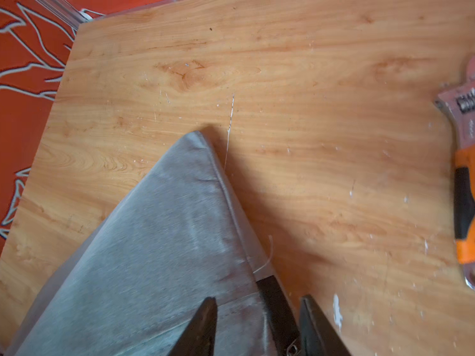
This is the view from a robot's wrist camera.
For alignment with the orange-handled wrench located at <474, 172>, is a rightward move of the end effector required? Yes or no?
Yes
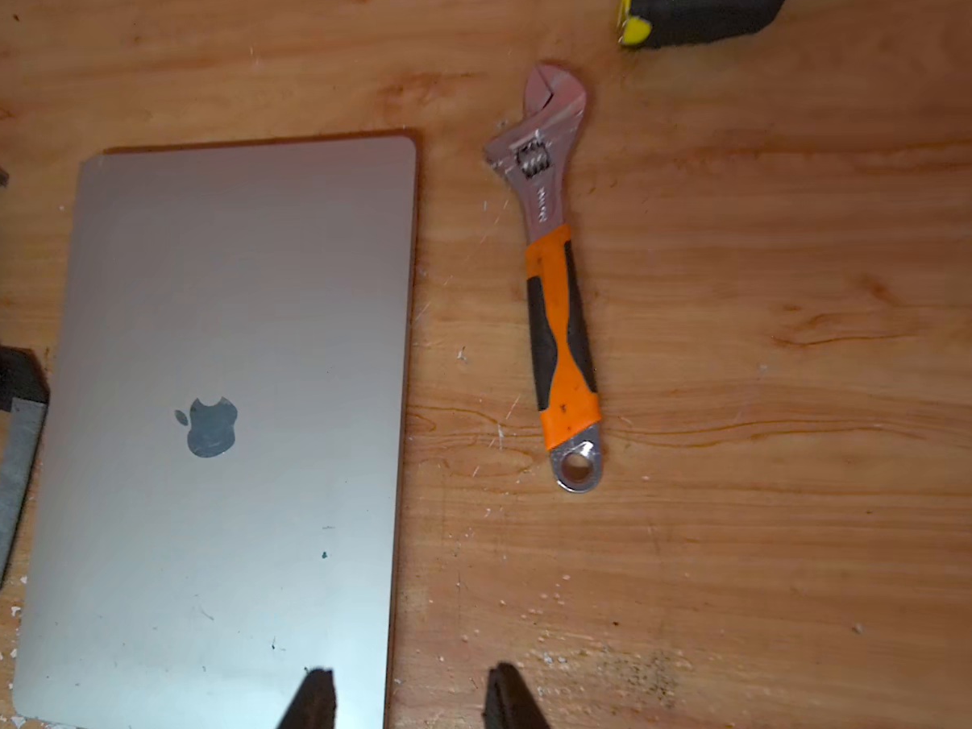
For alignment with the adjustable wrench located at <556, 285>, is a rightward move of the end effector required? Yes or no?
Yes
